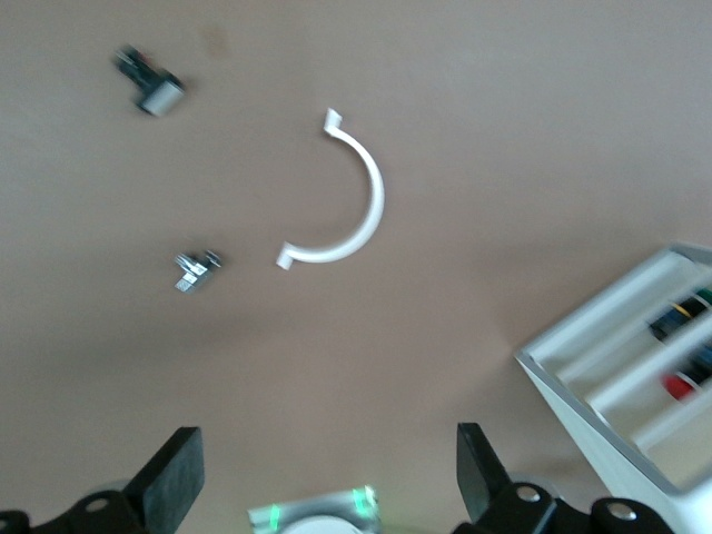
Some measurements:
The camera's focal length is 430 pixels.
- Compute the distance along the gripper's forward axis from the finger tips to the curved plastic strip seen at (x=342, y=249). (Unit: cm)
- The curved plastic strip seen at (x=342, y=249) is 38.4 cm ahead.
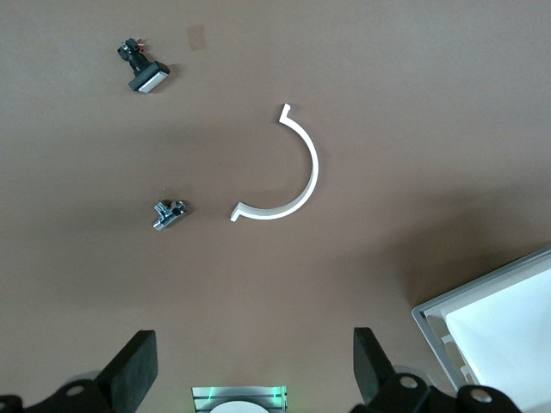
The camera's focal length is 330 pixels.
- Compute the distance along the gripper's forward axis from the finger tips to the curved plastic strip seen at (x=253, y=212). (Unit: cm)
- The curved plastic strip seen at (x=253, y=212) is 36.3 cm ahead.
